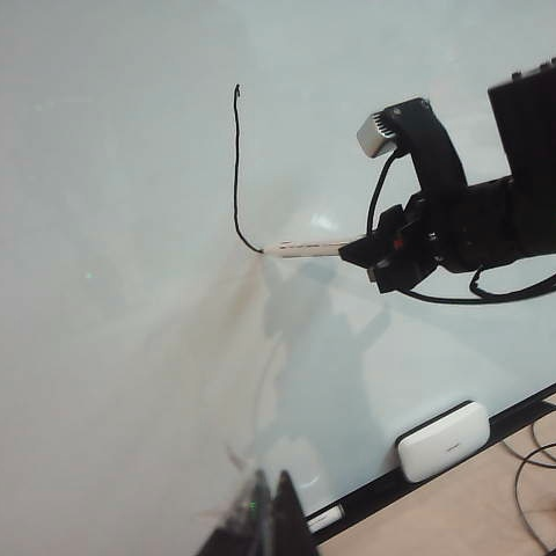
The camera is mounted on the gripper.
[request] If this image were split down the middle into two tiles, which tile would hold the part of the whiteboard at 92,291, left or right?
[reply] left
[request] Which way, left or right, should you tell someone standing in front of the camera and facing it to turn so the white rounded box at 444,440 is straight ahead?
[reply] left
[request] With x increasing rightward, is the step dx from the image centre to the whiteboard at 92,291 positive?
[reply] no
